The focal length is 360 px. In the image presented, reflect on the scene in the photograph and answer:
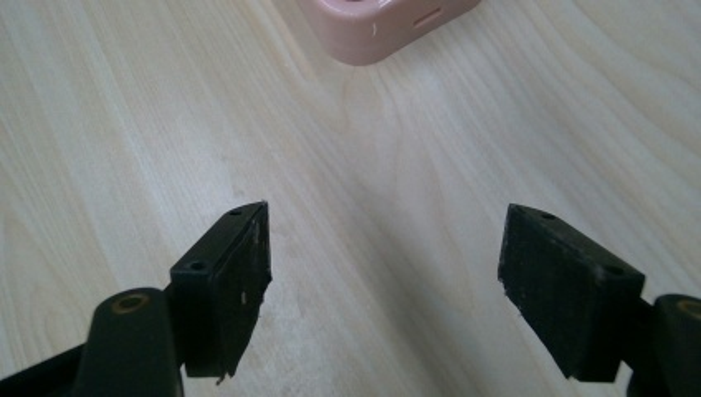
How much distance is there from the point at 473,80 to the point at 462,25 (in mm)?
27

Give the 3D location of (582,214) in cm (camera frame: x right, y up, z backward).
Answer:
(9.8, -0.7, -15.0)

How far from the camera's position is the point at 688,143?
0.150 metres

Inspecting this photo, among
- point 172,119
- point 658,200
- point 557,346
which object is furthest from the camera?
point 172,119

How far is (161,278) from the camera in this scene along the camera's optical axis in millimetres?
165

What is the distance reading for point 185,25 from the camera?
0.591 ft

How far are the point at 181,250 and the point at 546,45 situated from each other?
0.625 ft

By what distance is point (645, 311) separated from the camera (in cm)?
6.5

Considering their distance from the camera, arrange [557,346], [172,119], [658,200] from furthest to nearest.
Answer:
1. [172,119]
2. [658,200]
3. [557,346]

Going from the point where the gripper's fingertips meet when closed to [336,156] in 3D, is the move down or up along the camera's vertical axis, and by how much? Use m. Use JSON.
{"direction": "up", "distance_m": 0.025}

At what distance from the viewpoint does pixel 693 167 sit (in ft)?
0.487

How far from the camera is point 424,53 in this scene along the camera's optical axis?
16.5 cm

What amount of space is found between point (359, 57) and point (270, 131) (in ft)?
0.174

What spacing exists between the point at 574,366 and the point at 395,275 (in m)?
0.087

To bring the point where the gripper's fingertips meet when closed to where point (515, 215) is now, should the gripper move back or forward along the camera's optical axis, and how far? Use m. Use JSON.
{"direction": "back", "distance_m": 0.020}

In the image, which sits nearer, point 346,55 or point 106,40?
point 346,55

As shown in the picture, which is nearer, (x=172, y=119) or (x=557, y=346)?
(x=557, y=346)

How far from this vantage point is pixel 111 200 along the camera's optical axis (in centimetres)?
17.2

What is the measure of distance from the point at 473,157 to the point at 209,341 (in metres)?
0.128

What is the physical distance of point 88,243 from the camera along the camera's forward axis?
0.170 metres

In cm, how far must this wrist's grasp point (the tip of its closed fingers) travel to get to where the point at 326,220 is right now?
5.1

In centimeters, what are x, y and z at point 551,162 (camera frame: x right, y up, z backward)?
(8.6, 1.5, -15.4)

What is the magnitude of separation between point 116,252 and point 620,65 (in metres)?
0.244

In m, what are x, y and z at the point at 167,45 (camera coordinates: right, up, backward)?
(-0.092, 0.077, -0.180)

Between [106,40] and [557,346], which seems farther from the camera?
[106,40]

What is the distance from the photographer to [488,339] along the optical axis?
147 mm

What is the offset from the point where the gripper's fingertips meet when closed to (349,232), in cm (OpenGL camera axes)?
(-0.9, -0.9, -4.6)
